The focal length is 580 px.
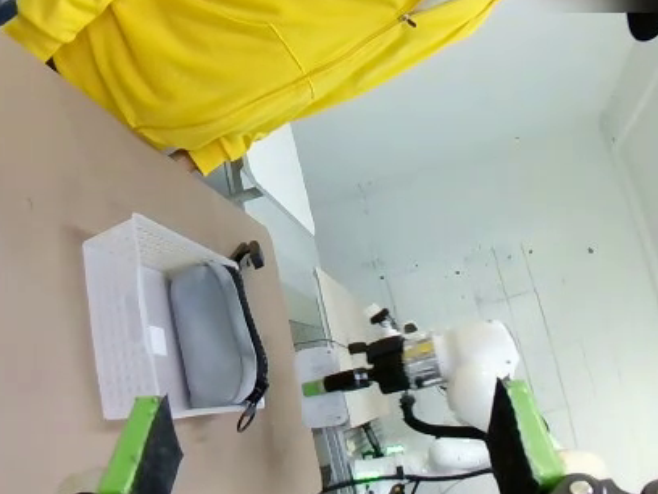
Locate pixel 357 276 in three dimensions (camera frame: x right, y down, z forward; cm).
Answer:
(19.3, 20.3, 393.6)

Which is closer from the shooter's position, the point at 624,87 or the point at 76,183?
the point at 76,183

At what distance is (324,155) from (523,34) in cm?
147.7

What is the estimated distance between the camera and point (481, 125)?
11.945 feet

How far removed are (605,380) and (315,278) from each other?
224.8 cm

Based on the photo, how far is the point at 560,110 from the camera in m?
3.595

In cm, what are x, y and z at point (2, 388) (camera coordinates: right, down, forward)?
(-26.8, 11.7, 41.8)

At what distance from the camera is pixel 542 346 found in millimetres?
3488

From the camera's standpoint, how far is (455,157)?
3962mm

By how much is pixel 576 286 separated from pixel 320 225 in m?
1.818

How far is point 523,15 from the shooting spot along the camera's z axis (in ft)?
9.127

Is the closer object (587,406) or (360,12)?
(360,12)

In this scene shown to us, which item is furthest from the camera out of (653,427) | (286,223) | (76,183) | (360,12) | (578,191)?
(578,191)

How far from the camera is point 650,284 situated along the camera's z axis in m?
3.405

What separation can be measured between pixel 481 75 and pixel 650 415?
233.9 cm

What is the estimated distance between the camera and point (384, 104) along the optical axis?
334.9 centimetres

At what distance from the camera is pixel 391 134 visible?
11.935ft

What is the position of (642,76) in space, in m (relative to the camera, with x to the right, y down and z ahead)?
(1.852, -0.990, 2.991)

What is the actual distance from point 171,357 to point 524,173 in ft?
11.685

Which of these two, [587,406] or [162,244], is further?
[587,406]

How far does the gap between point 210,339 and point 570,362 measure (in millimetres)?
3246

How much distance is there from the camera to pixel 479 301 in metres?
3.668

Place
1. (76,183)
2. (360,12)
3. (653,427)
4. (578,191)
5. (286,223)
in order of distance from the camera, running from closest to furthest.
(76,183) → (360,12) → (286,223) → (653,427) → (578,191)
